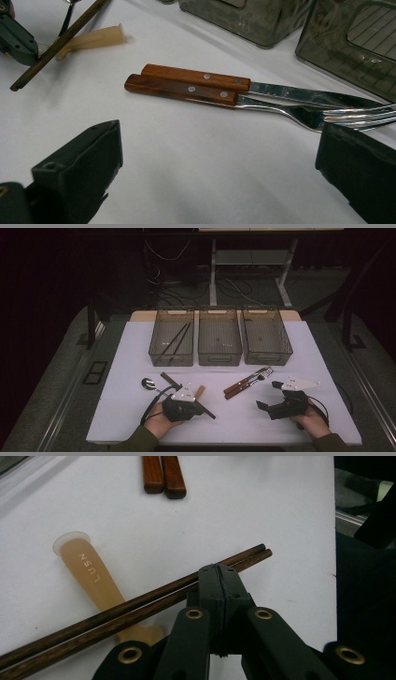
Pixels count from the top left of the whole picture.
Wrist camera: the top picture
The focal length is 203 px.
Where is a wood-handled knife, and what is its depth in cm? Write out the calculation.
Location: (219, 80)
Edges: (142, 69), (370, 106)
Span in the image = sqrt((370 - 142)^2 + (106 - 69)^2) = 231 px
Real span: about 18.2 cm
Depth = focal length * real span / span in the image = 203 * 18.2 / 231 = 16.0 cm
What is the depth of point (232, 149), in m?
0.139
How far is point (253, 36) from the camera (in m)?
0.207
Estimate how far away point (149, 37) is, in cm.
23.7
